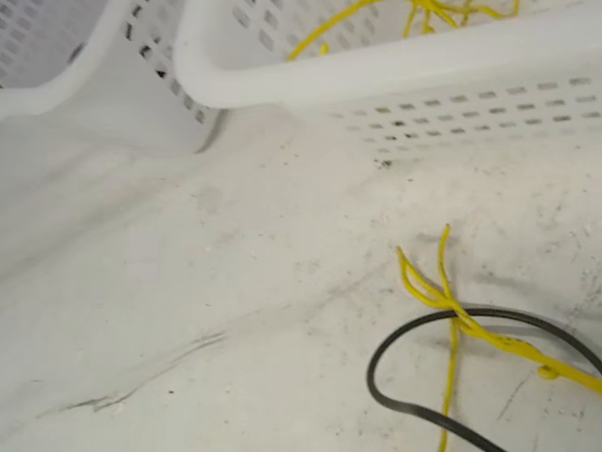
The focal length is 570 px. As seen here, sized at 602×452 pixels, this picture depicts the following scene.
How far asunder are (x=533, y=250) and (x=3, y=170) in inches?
17.89

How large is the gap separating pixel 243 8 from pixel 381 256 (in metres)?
0.117

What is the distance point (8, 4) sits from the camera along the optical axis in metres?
0.483

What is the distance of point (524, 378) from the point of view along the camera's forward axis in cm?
21.0

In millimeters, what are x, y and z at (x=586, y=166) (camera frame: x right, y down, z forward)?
(123, -24, 235)

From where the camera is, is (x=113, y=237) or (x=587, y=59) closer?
(x=587, y=59)

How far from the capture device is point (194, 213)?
1.184ft

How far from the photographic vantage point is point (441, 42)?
0.531ft

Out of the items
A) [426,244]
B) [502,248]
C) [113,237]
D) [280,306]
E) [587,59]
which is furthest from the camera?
[113,237]

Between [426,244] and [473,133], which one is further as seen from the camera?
[426,244]

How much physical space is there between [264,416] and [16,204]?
0.314 m

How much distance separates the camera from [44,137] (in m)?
0.506

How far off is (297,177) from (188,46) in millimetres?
109

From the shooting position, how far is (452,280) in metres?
0.246

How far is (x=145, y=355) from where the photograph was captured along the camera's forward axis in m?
0.332

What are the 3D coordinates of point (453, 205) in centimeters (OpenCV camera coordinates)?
(7.3, -0.8, 26.3)

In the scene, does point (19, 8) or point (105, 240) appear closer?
point (105, 240)

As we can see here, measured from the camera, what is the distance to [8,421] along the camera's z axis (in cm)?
37.4

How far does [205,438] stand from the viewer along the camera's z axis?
0.927 feet

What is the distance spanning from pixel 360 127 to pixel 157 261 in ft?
0.563

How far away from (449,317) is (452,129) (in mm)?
74

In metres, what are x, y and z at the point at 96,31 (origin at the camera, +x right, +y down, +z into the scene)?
(-0.090, -0.081, 0.282)

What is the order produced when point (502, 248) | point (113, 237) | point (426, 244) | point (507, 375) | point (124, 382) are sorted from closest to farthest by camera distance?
point (507, 375)
point (502, 248)
point (426, 244)
point (124, 382)
point (113, 237)
